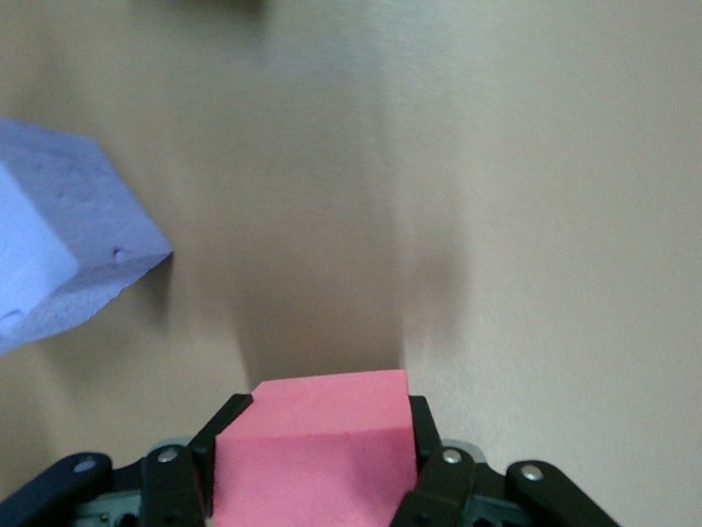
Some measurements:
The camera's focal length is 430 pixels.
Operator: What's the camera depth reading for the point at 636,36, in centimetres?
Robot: 16.2 centimeters
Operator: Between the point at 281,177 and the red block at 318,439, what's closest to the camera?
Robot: The red block at 318,439
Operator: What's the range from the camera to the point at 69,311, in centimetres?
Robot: 16.4 centimeters
